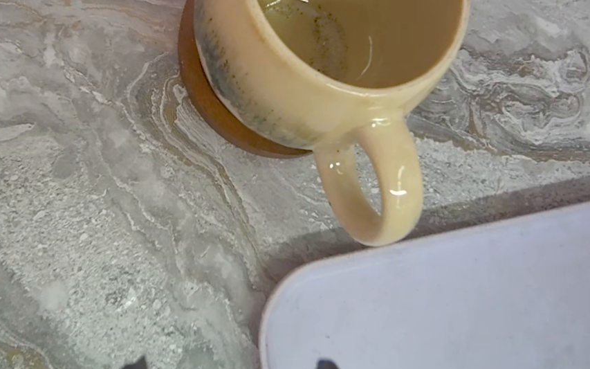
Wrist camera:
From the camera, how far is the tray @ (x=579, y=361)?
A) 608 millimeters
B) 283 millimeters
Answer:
B)
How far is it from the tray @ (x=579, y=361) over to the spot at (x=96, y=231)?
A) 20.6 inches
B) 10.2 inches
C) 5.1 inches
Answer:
B)
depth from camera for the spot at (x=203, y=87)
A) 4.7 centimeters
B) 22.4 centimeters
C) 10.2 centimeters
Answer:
B)
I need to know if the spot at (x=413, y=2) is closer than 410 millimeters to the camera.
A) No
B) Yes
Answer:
B)
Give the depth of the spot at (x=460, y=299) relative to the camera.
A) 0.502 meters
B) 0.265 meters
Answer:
B)
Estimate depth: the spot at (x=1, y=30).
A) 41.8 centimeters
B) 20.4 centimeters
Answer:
B)
